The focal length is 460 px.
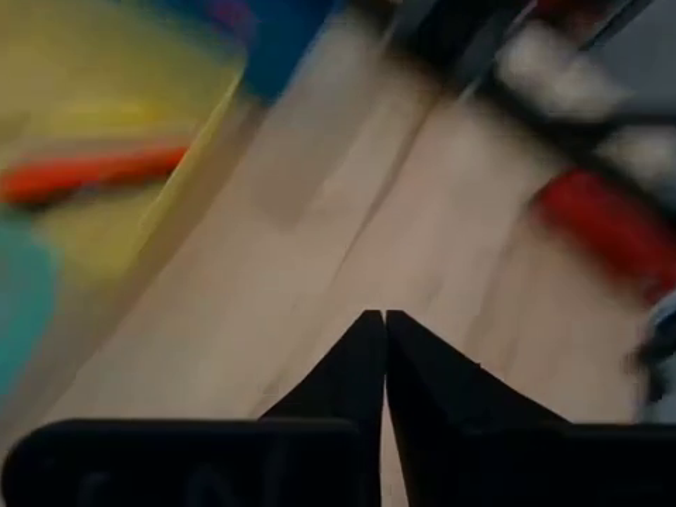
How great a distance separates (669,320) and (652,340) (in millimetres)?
170

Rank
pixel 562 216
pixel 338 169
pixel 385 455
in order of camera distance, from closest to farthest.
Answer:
1. pixel 385 455
2. pixel 338 169
3. pixel 562 216

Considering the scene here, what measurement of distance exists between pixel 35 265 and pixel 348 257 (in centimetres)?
23.1

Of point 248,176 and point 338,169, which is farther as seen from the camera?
point 338,169

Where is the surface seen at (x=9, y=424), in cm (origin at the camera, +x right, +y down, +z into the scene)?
(-19.4, 10.1, 27.1)

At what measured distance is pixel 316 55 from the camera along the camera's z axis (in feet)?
1.590

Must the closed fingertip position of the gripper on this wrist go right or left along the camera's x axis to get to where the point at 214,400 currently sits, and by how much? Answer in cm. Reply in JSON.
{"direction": "left", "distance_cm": 9.8}

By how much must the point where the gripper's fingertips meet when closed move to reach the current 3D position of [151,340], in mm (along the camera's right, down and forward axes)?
(-141, 40, 207)

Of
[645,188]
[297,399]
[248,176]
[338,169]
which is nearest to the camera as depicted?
[297,399]

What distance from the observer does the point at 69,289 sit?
1.019 feet

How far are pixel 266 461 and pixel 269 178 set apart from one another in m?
0.381

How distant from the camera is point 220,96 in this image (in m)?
0.415

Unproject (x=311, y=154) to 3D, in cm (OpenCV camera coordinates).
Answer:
(-2.4, -9.3, 43.0)

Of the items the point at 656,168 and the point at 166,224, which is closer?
the point at 166,224

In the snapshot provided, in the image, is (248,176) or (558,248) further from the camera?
(558,248)

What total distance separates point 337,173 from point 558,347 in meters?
0.276

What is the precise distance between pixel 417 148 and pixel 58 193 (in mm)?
330

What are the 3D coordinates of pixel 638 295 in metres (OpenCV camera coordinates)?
(0.339, 0.047, 0.501)

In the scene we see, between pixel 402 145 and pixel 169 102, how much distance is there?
227mm

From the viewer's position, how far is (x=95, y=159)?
0.349 metres

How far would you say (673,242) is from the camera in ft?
1.736

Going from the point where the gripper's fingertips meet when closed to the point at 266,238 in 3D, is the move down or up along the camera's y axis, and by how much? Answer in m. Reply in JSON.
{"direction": "up", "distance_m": 0.032}

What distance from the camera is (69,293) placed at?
0.310m

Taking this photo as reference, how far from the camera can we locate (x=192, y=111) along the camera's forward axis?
40.0cm

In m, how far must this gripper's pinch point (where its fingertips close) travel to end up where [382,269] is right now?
0.298

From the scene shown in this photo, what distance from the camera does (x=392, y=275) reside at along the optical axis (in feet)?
1.338

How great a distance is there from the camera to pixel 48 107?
355 millimetres
